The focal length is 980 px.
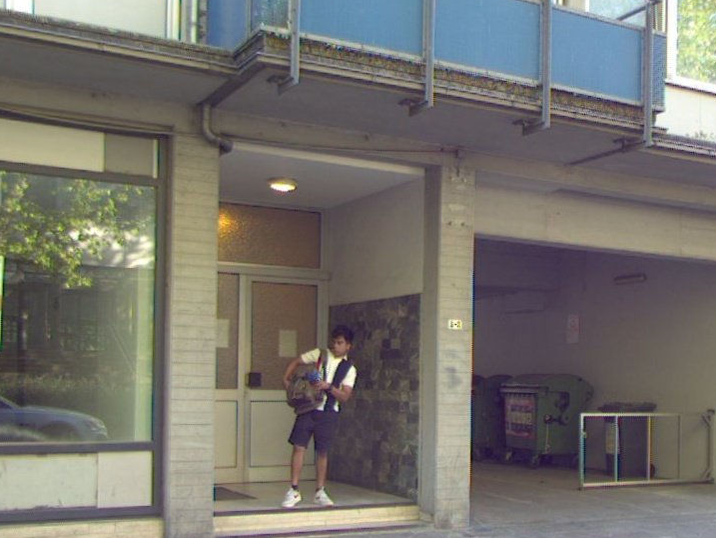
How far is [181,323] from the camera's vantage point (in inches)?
328

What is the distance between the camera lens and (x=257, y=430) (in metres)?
11.1

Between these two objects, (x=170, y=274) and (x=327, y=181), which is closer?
(x=170, y=274)

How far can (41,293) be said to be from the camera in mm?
13693

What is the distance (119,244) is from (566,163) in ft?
14.9

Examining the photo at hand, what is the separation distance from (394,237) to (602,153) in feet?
7.43

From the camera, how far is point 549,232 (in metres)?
10.8

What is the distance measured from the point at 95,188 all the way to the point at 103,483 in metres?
2.49

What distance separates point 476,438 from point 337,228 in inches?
248

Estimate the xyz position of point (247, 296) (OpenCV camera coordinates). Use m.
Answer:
(-1.23, 0.31, 11.24)

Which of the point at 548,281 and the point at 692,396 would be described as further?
the point at 548,281

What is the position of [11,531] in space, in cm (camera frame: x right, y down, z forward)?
(-268, 196, 770)

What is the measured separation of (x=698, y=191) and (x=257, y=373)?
5405 millimetres

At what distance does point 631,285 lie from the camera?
1477 centimetres

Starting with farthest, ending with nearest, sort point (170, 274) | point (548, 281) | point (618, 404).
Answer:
1. point (548, 281)
2. point (618, 404)
3. point (170, 274)

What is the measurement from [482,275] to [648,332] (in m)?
2.86

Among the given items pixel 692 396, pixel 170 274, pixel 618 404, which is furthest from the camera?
pixel 692 396

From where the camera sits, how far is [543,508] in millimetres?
9913

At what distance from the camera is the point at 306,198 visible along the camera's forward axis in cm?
1159

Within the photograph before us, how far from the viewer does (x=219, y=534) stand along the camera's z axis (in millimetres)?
8334

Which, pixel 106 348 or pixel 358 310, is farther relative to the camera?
pixel 358 310

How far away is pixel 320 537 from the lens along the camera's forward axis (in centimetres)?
841

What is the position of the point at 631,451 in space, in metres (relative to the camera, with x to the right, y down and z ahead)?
(3.98, 2.53, 13.83)
